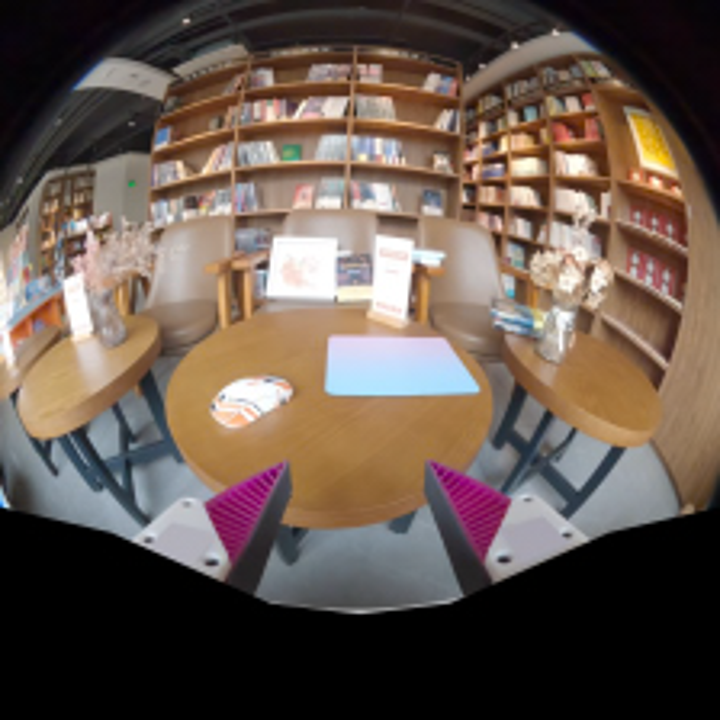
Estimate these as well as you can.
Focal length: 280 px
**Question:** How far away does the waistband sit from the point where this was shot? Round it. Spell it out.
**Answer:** not in view

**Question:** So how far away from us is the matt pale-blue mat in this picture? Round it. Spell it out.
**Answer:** fifty-one centimetres

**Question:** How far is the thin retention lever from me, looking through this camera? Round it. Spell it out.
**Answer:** not in the image

